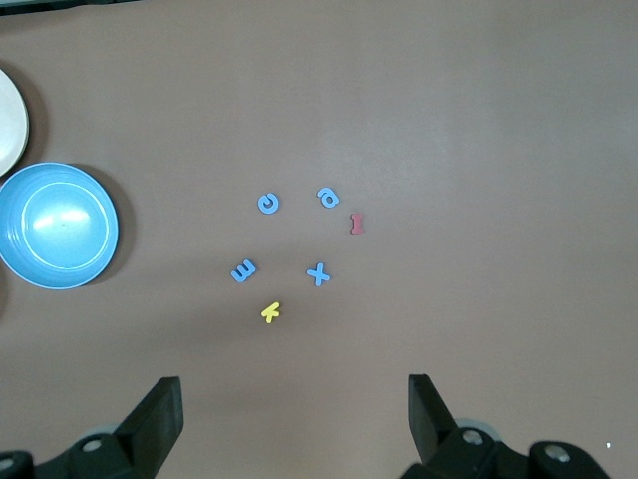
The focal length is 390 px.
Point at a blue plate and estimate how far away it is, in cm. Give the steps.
Location: (58, 219)
Opposite edges: (59, 164), (59, 288)
Size in the image = 288 - 164 = 124 px
Real size ~ 19.6 cm
Distance from the camera = focal length * real size / size in the image = 390 * 19.6 / 124 = 61.6 cm
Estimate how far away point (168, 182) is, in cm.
61.3
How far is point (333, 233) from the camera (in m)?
0.62
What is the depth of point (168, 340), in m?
0.64
